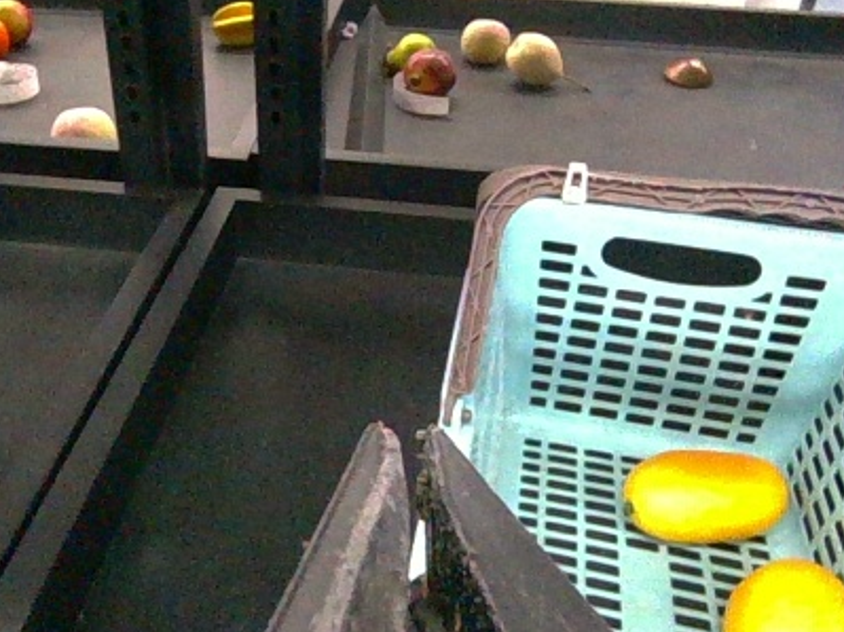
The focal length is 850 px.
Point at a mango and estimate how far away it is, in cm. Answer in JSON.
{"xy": [703, 493], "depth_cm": 55.5}
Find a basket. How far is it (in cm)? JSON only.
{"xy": [536, 368], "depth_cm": 65.7}
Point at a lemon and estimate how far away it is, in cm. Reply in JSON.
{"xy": [794, 622], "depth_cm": 46.8}
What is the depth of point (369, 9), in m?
1.580
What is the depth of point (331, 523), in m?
0.078
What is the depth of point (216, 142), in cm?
111.1
